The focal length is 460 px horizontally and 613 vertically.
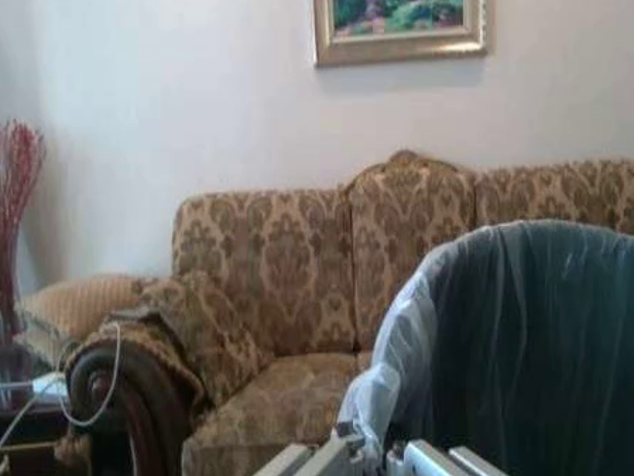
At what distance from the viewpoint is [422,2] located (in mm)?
2158

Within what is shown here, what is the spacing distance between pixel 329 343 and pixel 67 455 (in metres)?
0.947

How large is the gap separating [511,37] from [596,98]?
46.8cm

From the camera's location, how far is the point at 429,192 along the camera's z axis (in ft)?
6.331

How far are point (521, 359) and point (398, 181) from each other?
172.5cm

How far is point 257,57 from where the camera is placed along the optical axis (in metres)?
2.208

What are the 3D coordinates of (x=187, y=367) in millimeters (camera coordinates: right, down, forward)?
(-404, 306, 1446)

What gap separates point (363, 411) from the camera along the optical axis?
19.9 centimetres

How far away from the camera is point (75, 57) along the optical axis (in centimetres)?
223.7

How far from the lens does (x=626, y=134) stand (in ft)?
7.036

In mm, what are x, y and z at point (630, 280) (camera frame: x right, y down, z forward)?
(180, 18, 250)

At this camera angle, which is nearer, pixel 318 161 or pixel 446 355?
pixel 446 355

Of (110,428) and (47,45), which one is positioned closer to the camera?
(110,428)

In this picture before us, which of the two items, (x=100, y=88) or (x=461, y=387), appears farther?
(x=100, y=88)

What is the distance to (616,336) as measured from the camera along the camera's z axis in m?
0.254

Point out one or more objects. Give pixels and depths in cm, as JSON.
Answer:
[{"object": "bin", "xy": [568, 406], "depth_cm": 26.4}]

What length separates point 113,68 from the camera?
2233 mm

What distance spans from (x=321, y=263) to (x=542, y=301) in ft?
5.425
